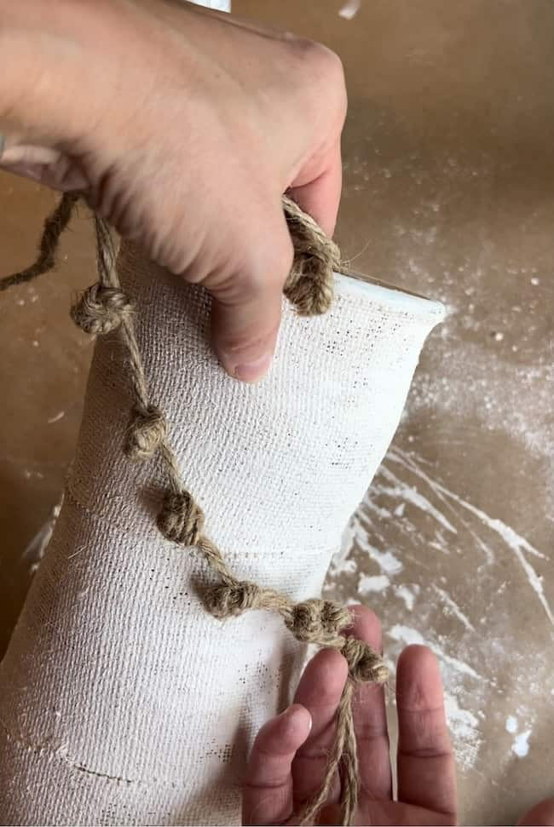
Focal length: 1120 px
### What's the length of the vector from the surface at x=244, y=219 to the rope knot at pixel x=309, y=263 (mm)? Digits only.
39

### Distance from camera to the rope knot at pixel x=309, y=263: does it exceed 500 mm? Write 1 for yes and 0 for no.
0

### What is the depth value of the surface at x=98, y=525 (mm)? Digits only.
399

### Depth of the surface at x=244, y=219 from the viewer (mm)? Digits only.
323

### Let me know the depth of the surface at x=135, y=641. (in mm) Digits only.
392

